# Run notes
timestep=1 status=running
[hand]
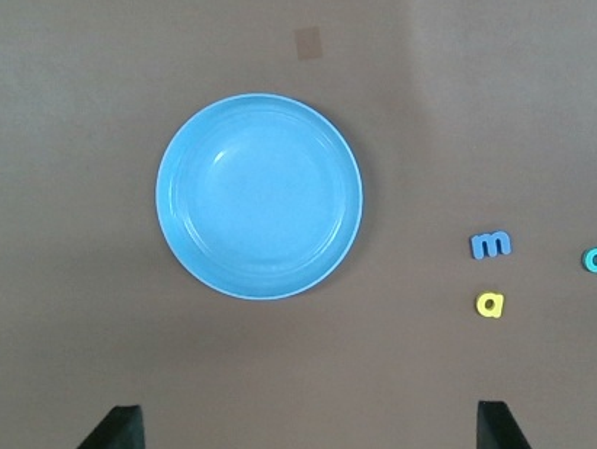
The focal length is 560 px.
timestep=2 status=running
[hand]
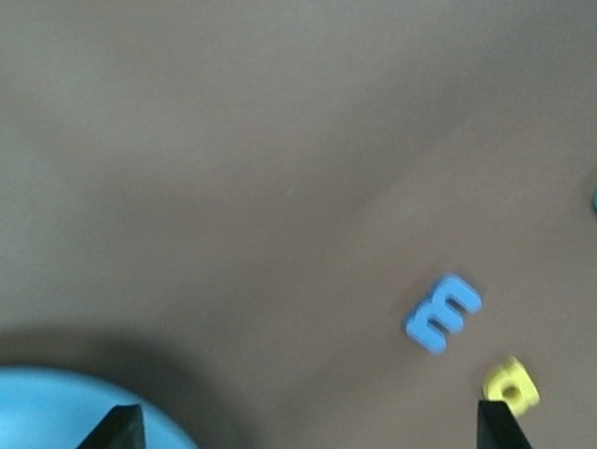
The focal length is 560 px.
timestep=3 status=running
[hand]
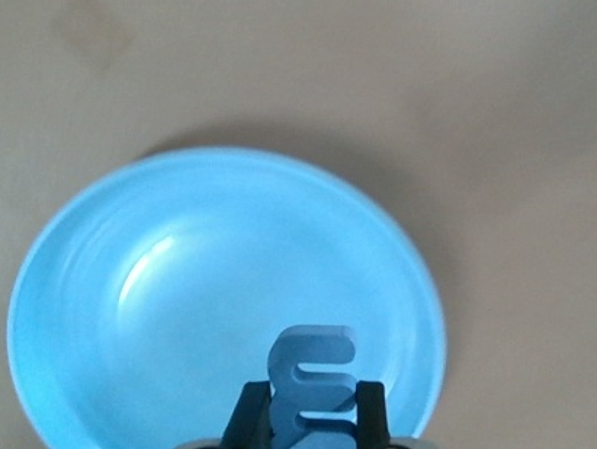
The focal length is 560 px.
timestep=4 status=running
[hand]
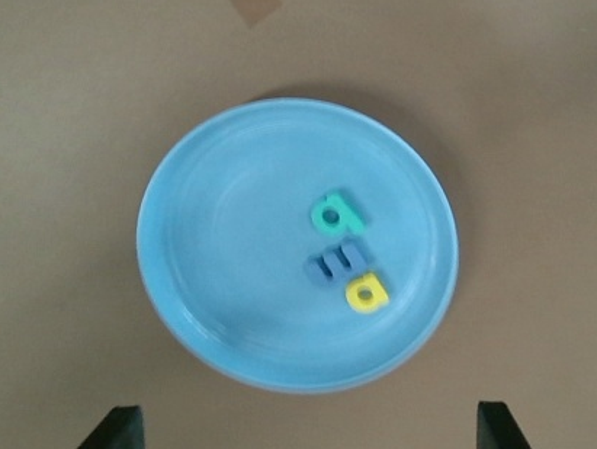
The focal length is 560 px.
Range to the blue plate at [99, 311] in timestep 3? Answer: I'd say 278 mm.
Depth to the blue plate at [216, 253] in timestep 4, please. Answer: The blue plate at [216, 253] in timestep 4 sits about 377 mm away.
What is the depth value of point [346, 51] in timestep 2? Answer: Point [346, 51] in timestep 2 sits about 250 mm away.
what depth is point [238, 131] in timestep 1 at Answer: About 552 mm from the camera.
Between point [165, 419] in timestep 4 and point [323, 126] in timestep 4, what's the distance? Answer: It's about 263 mm.
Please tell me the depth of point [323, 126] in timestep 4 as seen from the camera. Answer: Point [323, 126] in timestep 4 sits about 331 mm away.
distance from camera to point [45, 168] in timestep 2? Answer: It's 258 mm away.
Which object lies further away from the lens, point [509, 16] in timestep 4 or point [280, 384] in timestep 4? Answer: point [280, 384] in timestep 4
